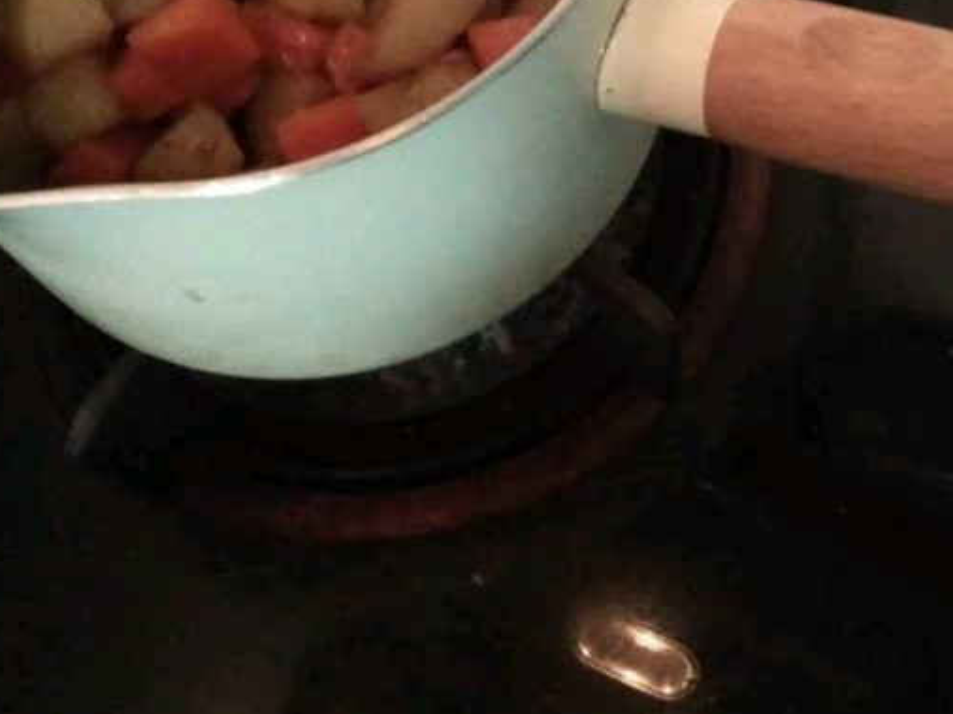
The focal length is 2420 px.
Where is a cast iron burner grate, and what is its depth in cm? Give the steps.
Pixel: (481, 381)
Opposite edges: (170, 505), (763, 194)
Apparent size = √((763 - 170)² + (505 - 194)²) = 670 px
True size ≈ 15.4 cm
Depth = focal length × true size / apparent size = 2420 × 15.4 / 670 = 55.6 cm
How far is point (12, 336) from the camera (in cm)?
58.8
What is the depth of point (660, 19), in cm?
47.6
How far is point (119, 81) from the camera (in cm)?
54.0
